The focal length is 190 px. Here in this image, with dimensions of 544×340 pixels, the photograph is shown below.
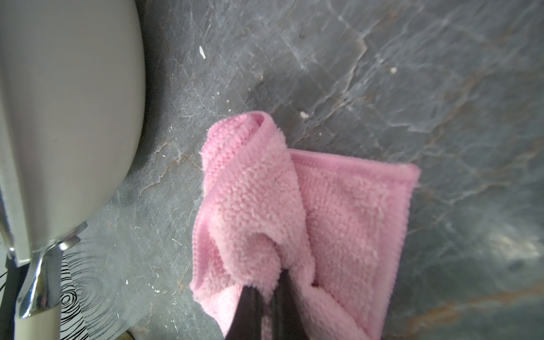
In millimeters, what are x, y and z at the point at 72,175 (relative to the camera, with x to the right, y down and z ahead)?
(-105, 3, 102)

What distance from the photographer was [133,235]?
9.43 inches

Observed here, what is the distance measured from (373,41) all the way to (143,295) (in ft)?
1.118

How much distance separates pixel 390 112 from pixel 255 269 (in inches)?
3.07

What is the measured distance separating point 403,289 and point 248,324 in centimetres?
6.7

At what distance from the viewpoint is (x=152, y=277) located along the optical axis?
22.6 cm

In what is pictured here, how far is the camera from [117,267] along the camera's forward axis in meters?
0.297

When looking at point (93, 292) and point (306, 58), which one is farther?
point (93, 292)

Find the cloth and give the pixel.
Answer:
[259, 200]

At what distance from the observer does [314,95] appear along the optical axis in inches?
3.49

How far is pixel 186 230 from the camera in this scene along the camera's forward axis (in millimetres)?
168

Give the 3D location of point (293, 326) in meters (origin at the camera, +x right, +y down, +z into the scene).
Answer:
(0.009, 0.047, 0.061)

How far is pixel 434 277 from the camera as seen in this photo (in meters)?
0.074

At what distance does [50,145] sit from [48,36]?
0.042 metres

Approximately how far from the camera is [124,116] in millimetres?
125

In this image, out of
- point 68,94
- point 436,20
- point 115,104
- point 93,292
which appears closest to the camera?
point 436,20

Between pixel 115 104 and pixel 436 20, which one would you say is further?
pixel 115 104

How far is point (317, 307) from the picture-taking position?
3.05 inches
